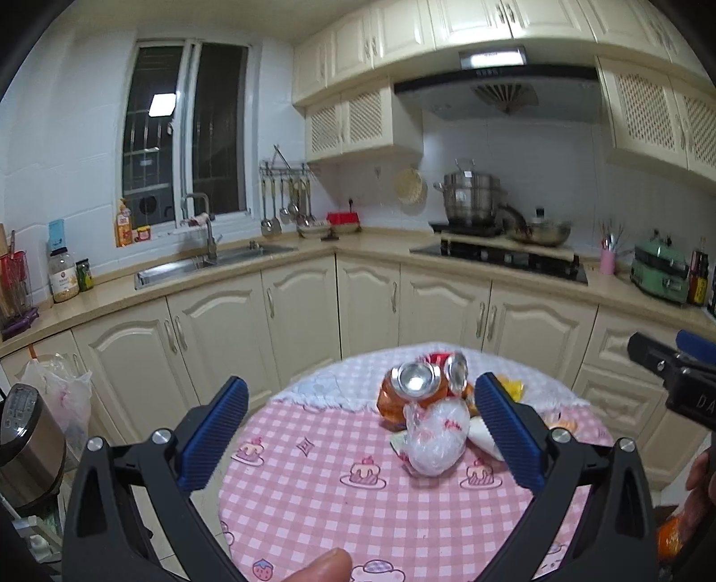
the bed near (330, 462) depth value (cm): Not in view
